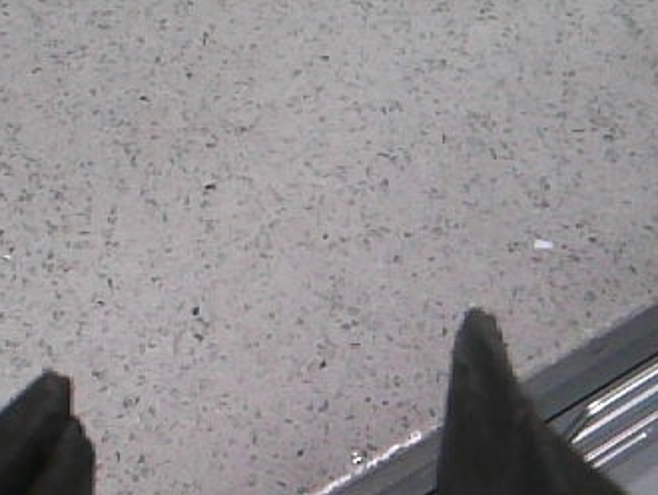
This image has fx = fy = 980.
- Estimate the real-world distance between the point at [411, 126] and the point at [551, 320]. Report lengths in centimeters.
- 7.5 cm
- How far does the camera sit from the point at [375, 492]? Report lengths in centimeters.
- 28.0 cm
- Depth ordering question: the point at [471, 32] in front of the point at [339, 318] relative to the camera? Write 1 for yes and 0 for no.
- 0
